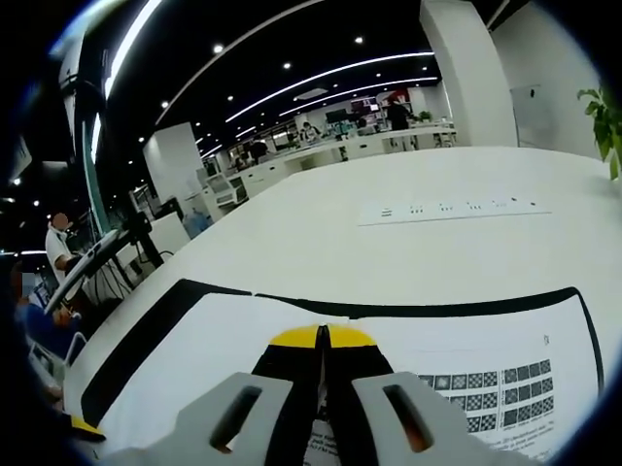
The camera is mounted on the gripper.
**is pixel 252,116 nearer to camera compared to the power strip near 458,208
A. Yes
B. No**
B

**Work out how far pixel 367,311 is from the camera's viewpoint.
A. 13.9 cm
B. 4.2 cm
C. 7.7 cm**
A

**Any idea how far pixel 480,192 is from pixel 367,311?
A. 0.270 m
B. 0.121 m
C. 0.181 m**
A

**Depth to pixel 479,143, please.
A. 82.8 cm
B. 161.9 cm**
B

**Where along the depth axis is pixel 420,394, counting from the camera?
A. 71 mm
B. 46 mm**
B

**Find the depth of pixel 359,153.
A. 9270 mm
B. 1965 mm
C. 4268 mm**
B

